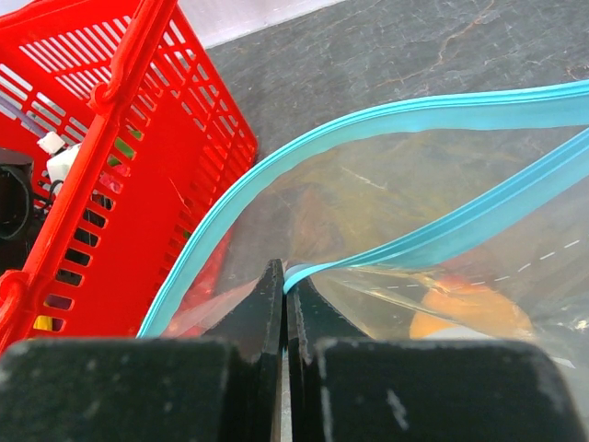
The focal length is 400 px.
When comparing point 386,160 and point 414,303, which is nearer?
point 414,303

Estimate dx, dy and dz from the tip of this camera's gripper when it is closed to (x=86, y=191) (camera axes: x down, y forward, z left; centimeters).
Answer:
(-3.8, 12.7, 14.3)

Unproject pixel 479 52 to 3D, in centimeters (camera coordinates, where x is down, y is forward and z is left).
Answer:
(-19.4, 45.7, -21.2)

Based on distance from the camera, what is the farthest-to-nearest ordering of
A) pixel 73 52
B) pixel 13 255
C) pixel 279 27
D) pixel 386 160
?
1. pixel 279 27
2. pixel 73 52
3. pixel 386 160
4. pixel 13 255

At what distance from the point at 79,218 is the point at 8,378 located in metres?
0.27

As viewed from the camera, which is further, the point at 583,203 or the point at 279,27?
the point at 279,27

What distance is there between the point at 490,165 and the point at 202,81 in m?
0.29

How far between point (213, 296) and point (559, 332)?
1.081 ft

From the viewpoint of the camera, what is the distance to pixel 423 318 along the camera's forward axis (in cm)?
31.8

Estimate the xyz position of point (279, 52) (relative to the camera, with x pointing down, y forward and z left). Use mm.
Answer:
(-257, 605, 23)

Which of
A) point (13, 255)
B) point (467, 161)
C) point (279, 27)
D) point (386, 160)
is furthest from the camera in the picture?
point (279, 27)

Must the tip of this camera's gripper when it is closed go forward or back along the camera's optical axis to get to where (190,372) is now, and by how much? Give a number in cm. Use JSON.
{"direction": "back", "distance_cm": 11.7}

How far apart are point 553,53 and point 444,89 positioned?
0.362 ft

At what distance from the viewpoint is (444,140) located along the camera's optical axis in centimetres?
42.1

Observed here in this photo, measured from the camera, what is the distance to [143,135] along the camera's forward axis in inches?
13.22

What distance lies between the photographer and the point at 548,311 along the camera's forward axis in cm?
31.6

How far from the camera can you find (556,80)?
405mm

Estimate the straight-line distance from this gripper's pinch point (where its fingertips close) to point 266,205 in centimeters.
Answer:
33.7

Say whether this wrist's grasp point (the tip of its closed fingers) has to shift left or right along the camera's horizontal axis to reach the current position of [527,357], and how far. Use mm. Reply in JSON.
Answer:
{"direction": "right", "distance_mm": 23}

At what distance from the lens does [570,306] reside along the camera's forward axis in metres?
0.31

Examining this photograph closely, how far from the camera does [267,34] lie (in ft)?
2.08

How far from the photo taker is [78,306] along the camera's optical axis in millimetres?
290

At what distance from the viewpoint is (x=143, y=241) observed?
1.130 feet

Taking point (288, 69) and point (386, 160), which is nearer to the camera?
point (386, 160)

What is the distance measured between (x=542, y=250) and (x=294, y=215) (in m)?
0.25

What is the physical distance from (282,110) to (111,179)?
29.5 cm

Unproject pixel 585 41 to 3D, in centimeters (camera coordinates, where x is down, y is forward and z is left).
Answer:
(-18.4, 41.0, -30.0)
